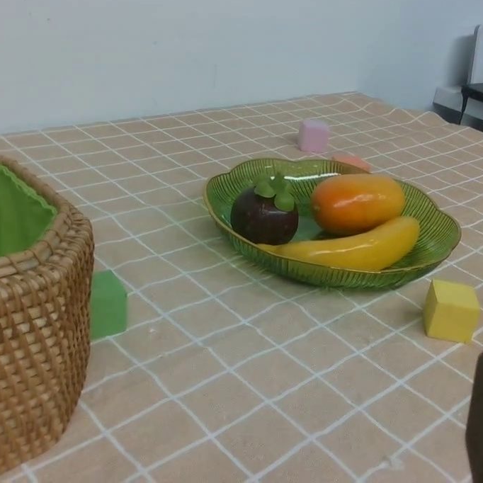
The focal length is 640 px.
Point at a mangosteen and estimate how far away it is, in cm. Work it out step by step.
Pixel: (263, 211)
Edge pixels: (230, 220), (296, 204)
Span in pixels = √((296 − 230)² + (220 − 204)²) = 68 px
Physical span ≈ 6.3 cm
Depth = focal length × physical span ÷ span in pixels = 640 × 6.3 ÷ 68 = 59.3 cm
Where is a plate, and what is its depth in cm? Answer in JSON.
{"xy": [304, 172], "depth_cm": 71.6}
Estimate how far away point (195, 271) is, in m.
0.56
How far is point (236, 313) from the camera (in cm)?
51.1
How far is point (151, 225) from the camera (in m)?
0.62
